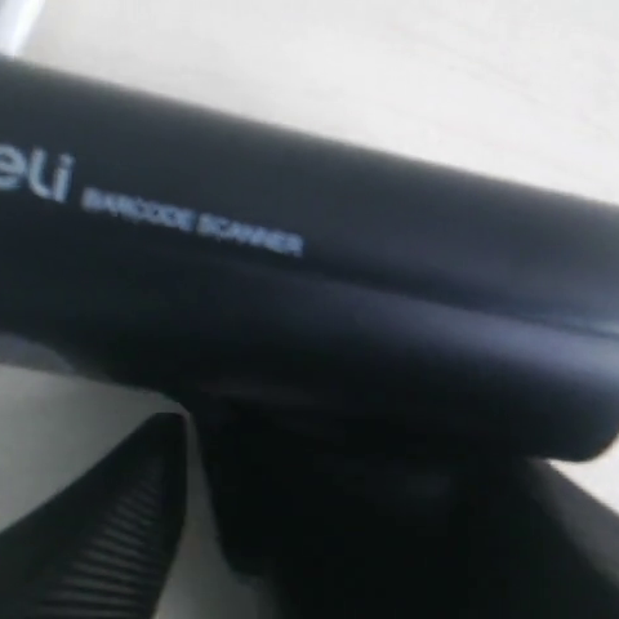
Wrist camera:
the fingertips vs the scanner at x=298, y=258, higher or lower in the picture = lower
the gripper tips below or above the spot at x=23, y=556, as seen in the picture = above
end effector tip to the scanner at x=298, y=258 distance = 55 millimeters
